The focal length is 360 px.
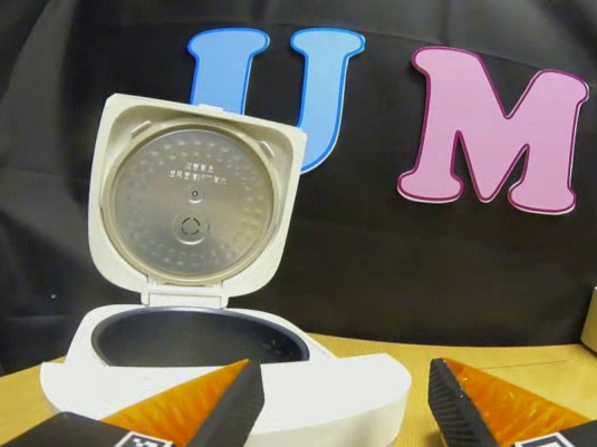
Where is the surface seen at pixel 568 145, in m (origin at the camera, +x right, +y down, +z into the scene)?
(0.484, -0.157, 0.496)

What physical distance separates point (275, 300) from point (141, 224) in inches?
14.51

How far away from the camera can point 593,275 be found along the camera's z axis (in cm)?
54.0

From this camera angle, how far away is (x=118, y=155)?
35.7 cm

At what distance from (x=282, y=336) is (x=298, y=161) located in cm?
23.8

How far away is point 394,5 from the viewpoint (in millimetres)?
526

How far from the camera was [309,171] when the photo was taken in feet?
2.014

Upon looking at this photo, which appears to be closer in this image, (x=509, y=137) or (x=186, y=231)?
(x=186, y=231)

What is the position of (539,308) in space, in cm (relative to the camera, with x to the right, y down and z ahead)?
(47.5, 20.5, 58.1)

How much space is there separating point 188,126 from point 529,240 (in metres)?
0.598

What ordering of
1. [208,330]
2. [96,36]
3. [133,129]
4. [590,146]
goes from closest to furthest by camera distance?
[133,129]
[208,330]
[590,146]
[96,36]

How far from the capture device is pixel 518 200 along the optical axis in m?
0.540

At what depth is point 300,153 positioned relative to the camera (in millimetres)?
437

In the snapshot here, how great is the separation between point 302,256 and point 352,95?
1.120 feet

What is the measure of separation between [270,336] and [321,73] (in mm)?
481

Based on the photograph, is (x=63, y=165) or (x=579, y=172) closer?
(x=579, y=172)

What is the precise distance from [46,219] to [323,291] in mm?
649

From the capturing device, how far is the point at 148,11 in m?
0.603

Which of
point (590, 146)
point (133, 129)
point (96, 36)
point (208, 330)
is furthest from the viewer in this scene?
point (96, 36)

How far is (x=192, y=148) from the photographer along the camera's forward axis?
1.279ft

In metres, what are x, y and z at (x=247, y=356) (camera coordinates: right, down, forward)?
(-0.064, 0.176, 0.391)

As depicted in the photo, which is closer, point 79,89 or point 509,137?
point 509,137

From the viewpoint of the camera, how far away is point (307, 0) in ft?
1.807
